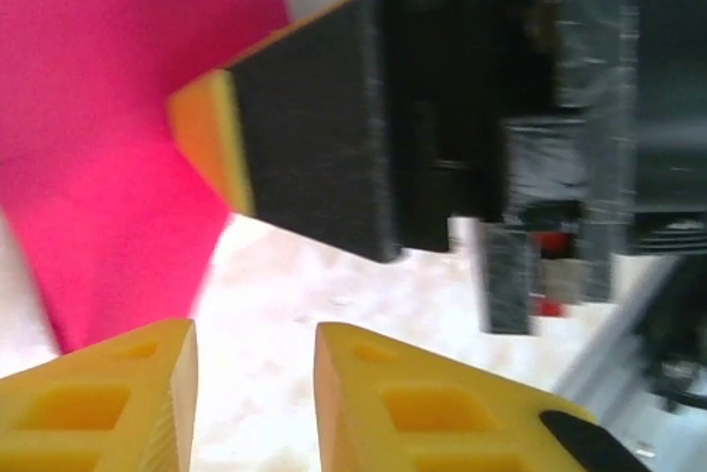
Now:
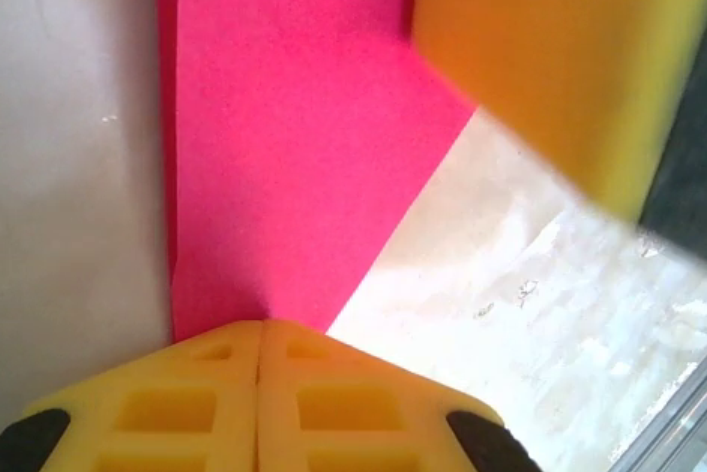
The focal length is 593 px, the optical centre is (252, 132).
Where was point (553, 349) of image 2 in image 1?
hidden
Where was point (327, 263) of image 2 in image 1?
[162, 290]
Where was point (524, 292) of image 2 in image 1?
[337, 304]
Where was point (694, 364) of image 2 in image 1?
[568, 358]
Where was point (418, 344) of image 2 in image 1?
[252, 342]
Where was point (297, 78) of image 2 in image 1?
[116, 191]
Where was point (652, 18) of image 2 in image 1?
[218, 146]
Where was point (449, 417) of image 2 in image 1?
on the gripper
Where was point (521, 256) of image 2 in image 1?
[324, 278]
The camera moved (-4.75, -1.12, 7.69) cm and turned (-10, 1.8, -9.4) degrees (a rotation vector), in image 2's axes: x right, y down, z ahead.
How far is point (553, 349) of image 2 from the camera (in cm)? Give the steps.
Match in image 1: hidden, so can't triangulate
Estimated depth ≈ 15.6 cm
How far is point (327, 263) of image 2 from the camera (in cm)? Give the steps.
Match in image 1: (162, 290)
Lens distortion: small
Corrected for the turn = (162, 290) rotated by (10, -1.8, 9.4) degrees = (130, 166)
Parallax in x = 130 - 327 = -197 px
Pixels from centre = 130 - 252 = -122 px
Depth = (focal length · move right - pixels from centre · move ahead) / parallax = (593 · (-4.75) - (-122) · 7.69) / (-197) = (-2816.75 - (-938.18)) / (-197) = -1878.57 / (-197) = 9.5 cm
